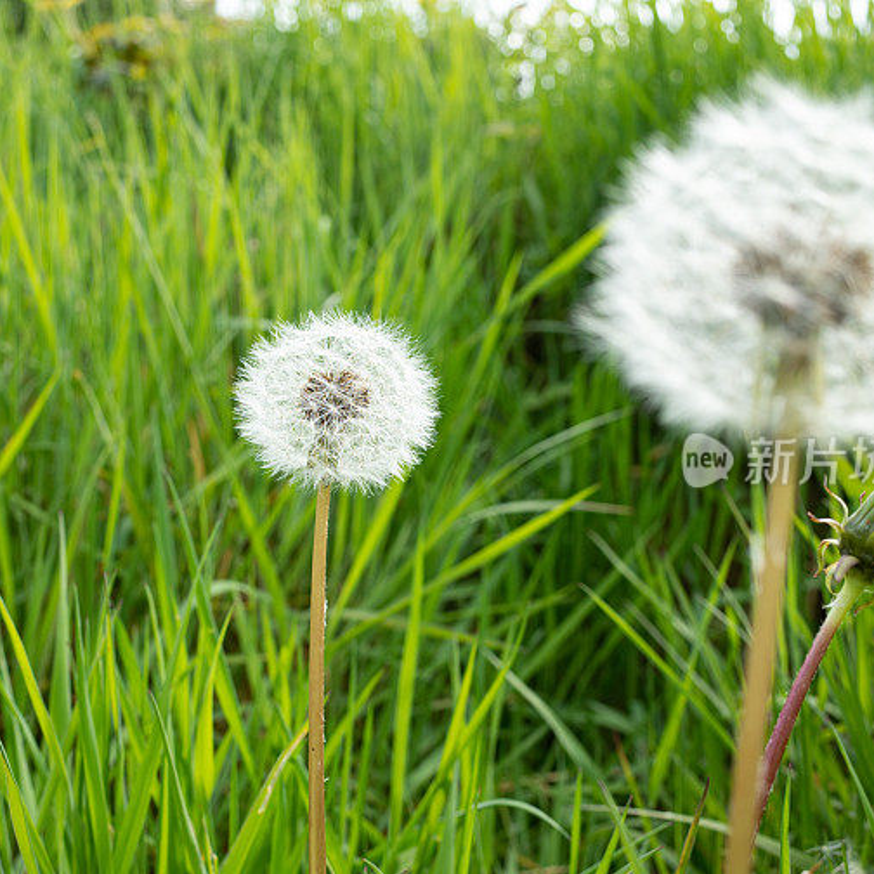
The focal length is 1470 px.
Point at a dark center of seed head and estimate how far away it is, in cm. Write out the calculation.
Location: (803, 281)
Edge pixels: (736, 283), (873, 281)
Apparent span = sqrt((873 - 736)^2 + (283 - 281)^2) = 137 px
Actual span ≈ 1.5 cm
Depth = focal length * actual span / apparent span = 1470 * 1.5 / 137 = 16.1 cm
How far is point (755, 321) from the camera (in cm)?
16.5
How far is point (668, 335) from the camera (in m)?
0.184
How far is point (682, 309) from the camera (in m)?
0.180
